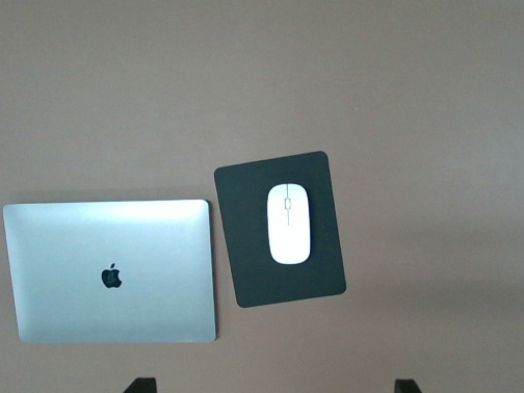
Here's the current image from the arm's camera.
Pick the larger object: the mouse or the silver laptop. the silver laptop
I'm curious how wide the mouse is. 5.8 centimeters
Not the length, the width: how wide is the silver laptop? 20.9 centimeters
